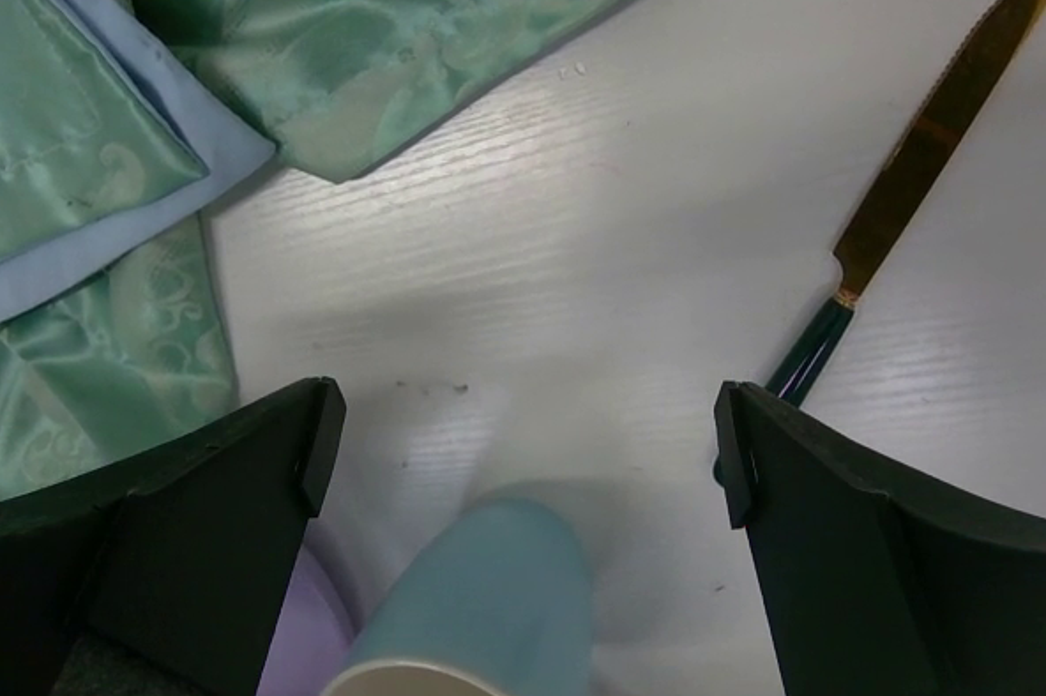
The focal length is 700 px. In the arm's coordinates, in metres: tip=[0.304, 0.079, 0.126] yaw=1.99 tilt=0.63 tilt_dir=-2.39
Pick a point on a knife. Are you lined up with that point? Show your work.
Knife: pixel (967, 83)
Going straight down, the gripper lands at: (611, 277)
Offset right in the picture ~ 0.110 m
Offset up in the picture ~ 0.067 m
Picture right, in the arm's axes = (cos(yaw), sin(yaw)) = (cos(1.99), sin(1.99)) = (-0.407, 0.913)
Picture up, in the arm's axes = (-sin(yaw), cos(yaw)) = (-0.913, -0.407)
Move = offset right * picture right + offset up * picture up = 0.110 * (-0.407, 0.913) + 0.067 * (-0.913, -0.407) = (-0.106, 0.073) m
Target = tip + move = (0.304, 0.079) + (-0.106, 0.073) = (0.198, 0.152) m
Distance to move = sqrt((-0.106)**2 + 0.073**2) = 0.129 m
Lined up (within 0.02 m)? 0.129 >= 0.02, so no
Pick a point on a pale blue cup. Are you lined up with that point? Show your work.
Pale blue cup: pixel (476, 647)
Going straight down, the gripper lands at: (611, 277)
Offset right in the picture ~ -0.023 m
Offset up in the picture ~ -0.093 m
Picture right, in the arm's axes = (cos(yaw), sin(yaw)) = (cos(1.99), sin(1.99)) = (-0.407, 0.913)
Picture up, in the arm's axes = (-sin(yaw), cos(yaw)) = (-0.913, -0.407)
Move = offset right * picture right + offset up * picture up = -0.023 * (-0.407, 0.913) + (-0.093) * (-0.913, -0.407) = (0.094, 0.017) m
Target = tip + move = (0.304, 0.079) + (0.094, 0.017) = (0.398, 0.096) m
Distance to move = sqrt(0.094**2 + 0.017**2) = 0.096 m
Lined up (within 0.02 m)? 0.096 >= 0.02, so no
